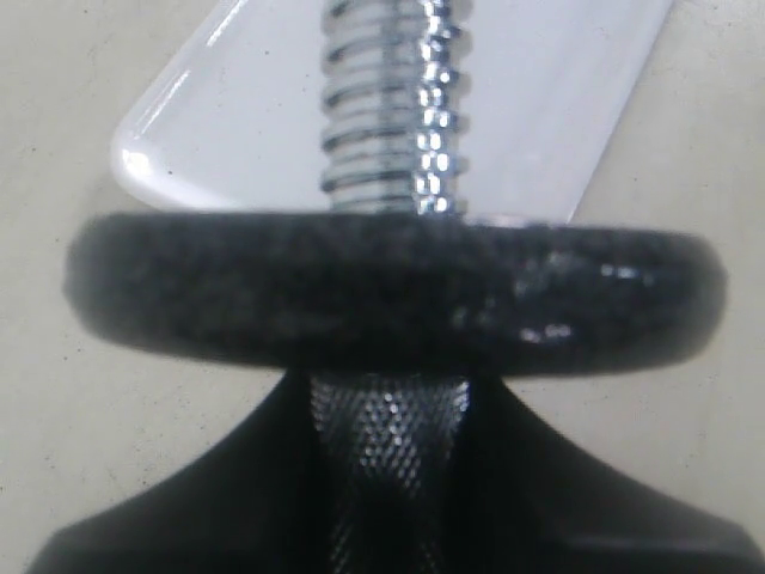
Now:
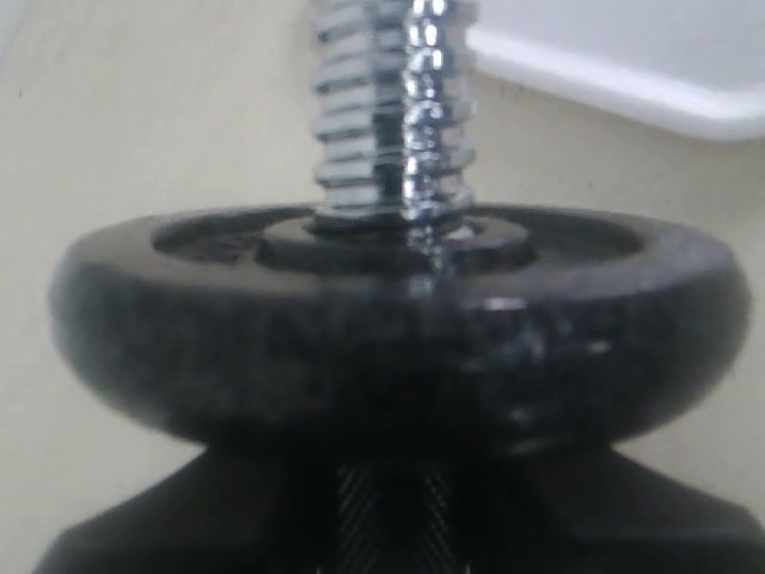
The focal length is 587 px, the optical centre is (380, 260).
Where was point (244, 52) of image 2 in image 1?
[35, 199]
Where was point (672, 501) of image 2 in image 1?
on the gripper
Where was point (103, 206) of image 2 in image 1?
out of view
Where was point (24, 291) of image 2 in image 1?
out of view
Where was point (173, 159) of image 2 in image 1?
out of view
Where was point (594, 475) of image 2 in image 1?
on the gripper
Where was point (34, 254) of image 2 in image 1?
out of view
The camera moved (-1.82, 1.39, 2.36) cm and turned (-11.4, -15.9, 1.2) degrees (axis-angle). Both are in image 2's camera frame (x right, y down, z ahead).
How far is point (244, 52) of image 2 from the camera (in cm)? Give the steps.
In image 1: (35, 199)
Lens distortion: small
With the camera's turn undone = (35, 199) rotated by (11.4, 15.9, -1.2) degrees = (217, 95)
Parallax in y = 95 - 52 = 43 px
Pixels from centre = 95 - 260 = -165 px
Depth = (focal length · move down - pixels from centre · move ahead) / parallax = (587 · 1.39 - (-165) · 2.36) / 43 = (815.93 - (-389.4)) / 43 = 1205.33 / 43 = 28.0 cm
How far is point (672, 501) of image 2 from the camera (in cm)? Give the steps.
In image 1: it moves with the camera, so can't triangulate
Estimated depth ≈ 6.3 cm
